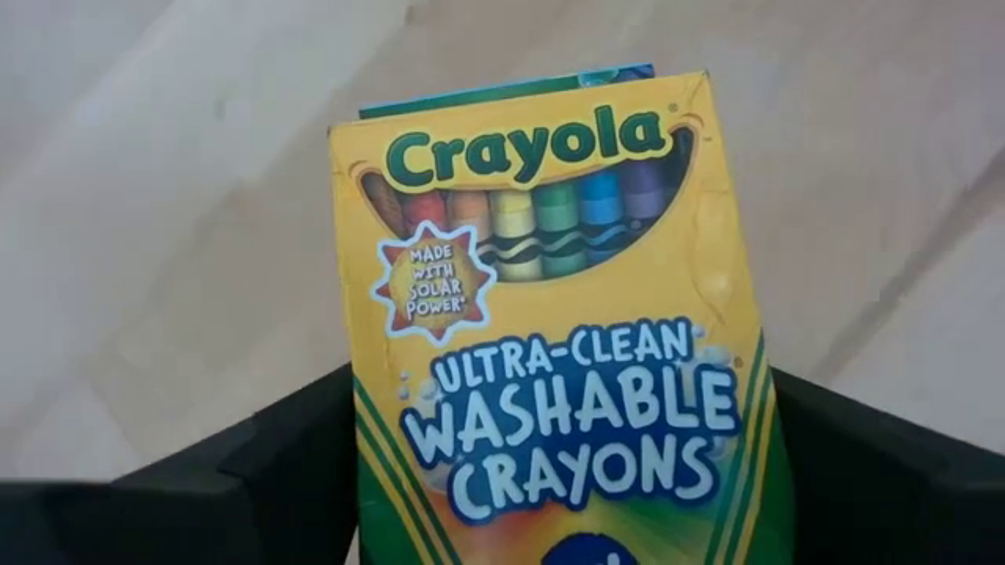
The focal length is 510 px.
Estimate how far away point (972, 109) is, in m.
0.157
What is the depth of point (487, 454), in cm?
7.9
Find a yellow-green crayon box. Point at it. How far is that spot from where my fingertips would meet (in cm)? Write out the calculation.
Where the fingertips would meet: pixel (553, 377), depth ≈ 11.0 cm
Yellow-green crayon box: pixel (570, 432), depth ≈ 8.0 cm
Forward = object depth − fingertip depth = 8.0 − 11.0 = -3.0 cm
Right of the fingertips ≈ 0.0 cm
Down from the fingertips ≈ 0.4 cm
Straight-line distance = √(forward² + right² + down²) = √((-3.0)² + 0.0² + 0.4²) = 3.0 cm
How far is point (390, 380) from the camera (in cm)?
8.3
